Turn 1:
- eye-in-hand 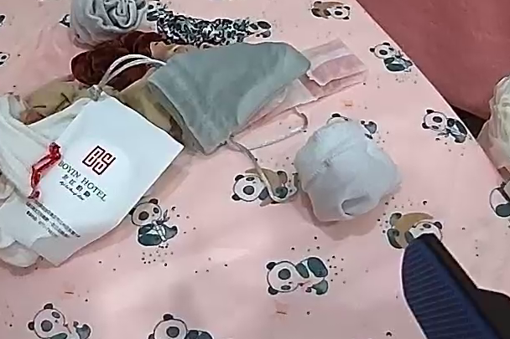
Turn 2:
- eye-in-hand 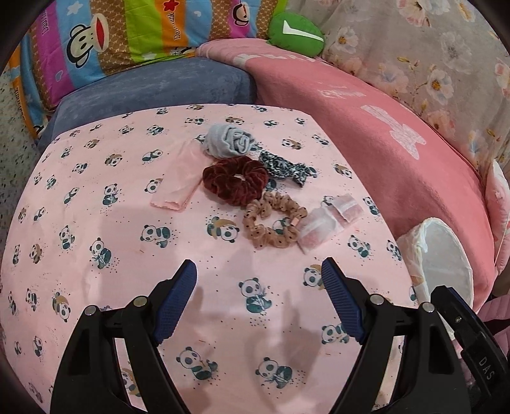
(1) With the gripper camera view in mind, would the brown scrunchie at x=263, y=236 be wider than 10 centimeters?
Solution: no
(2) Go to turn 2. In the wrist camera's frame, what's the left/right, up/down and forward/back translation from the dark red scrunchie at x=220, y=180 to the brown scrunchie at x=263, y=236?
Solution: 4.5 centimeters to the right, 5.8 centimeters down and 1.0 centimeters back
